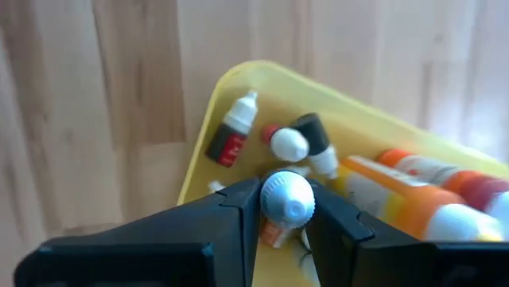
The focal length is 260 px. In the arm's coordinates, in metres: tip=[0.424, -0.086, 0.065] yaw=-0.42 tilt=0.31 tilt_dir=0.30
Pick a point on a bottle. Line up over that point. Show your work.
Bottle: pixel (231, 135)
Where the gripper would land: (250, 155)
Gap right in the picture ~ -0.016 m
Gap up in the picture ~ 0.016 m
Picture right, in the arm's axes = (cos(yaw), sin(yaw)) = (cos(-0.42), sin(-0.42)) = (0.913, -0.408)
Picture up, in the arm's axes = (-sin(yaw), cos(yaw)) = (0.408, 0.913)
Move = gap right * picture right + gap up * picture up = -0.016 * (0.913, -0.408) + 0.016 * (0.408, 0.913) = (-0.008, 0.021) m
Target = tip + move = (0.424, -0.086) + (-0.008, 0.021) = (0.416, -0.065) m
Length of the move = sqrt((-0.008)**2 + 0.021**2) = 0.022 m
Lined up before the move (within 0.02 m)? 0.022 >= 0.02, so no
